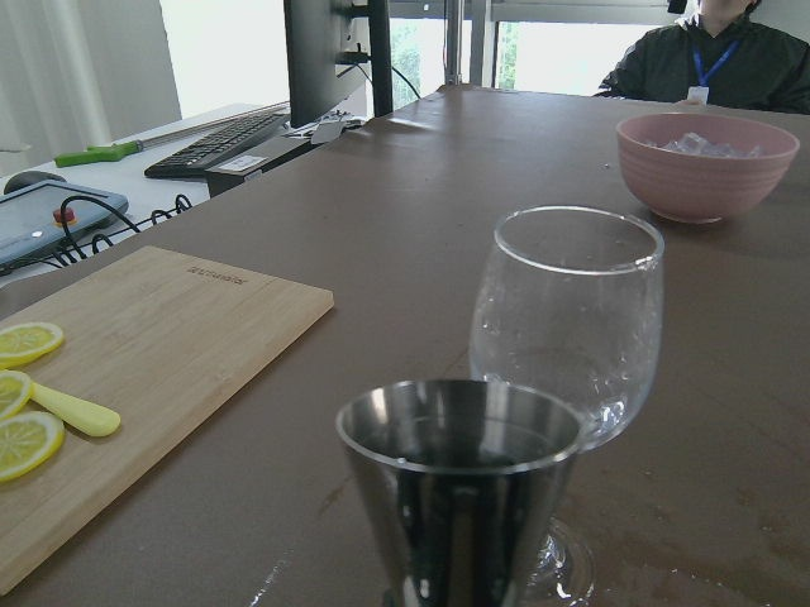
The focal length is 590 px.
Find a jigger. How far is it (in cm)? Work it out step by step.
Pixel: (460, 530)
Opposite edges: (361, 493), (561, 493)
Apparent span = 561 - 361 = 200 px
Real span ≈ 5.2 cm
Distance from the camera = focal length * real span / apparent span = 590 * 5.2 / 200 = 15.3 cm
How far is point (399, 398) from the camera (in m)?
0.183
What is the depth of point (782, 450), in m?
0.390
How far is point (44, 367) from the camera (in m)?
0.454
